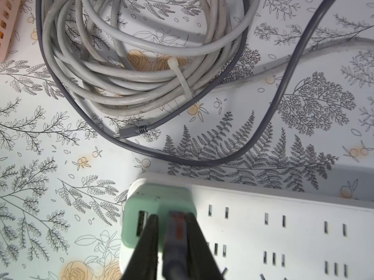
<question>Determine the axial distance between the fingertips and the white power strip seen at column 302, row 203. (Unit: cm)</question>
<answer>3.8 cm</answer>
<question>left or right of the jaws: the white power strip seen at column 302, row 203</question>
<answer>Right</answer>
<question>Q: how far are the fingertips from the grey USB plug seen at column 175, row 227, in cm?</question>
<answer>1.1 cm</answer>
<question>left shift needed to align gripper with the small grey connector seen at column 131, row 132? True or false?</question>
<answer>True</answer>
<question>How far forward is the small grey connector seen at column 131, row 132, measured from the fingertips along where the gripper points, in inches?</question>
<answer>4.0 in</answer>
